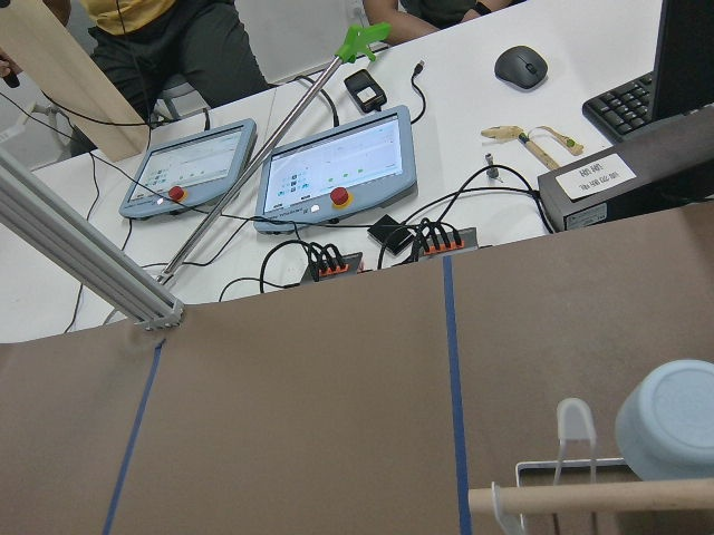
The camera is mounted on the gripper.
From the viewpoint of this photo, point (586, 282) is 52 cm away.
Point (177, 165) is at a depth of 113 cm.
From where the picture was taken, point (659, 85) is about 54 cm away.
